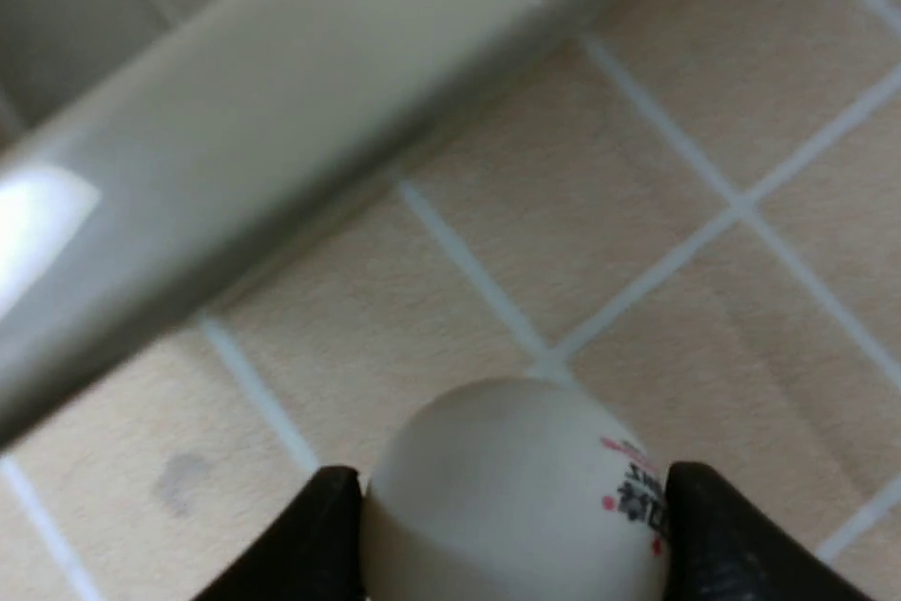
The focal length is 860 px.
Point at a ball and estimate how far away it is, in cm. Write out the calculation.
Location: (513, 531)
Endpoints: (364, 505), (663, 505)
Span in the image = 663 − 364 = 299 px
Physical span ≈ 3.5 cm
Depth = focal length × physical span ÷ span in the image = 860 × 3.5 ÷ 299 = 10.1 cm
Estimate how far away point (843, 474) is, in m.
0.127
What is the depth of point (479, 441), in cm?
10.0
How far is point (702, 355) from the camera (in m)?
0.132
